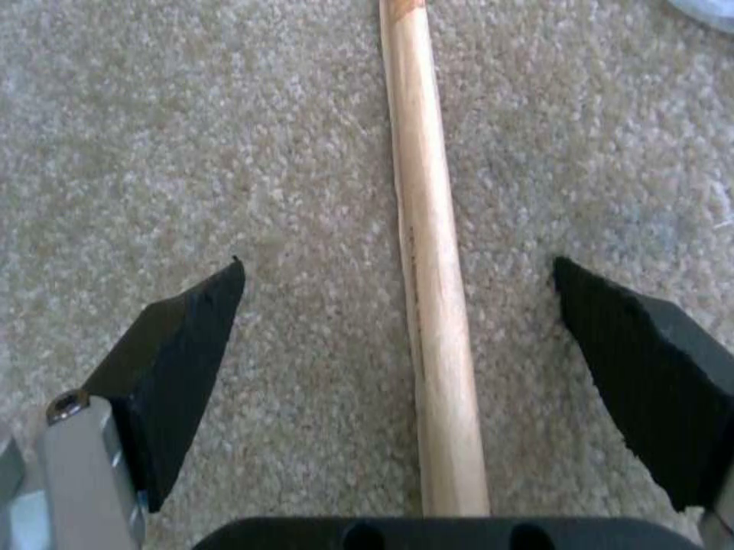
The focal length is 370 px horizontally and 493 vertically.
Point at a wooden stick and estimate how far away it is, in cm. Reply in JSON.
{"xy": [449, 436], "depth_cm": 10.6}
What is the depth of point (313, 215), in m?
0.134
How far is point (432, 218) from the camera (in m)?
0.120
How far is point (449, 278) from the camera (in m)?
0.116
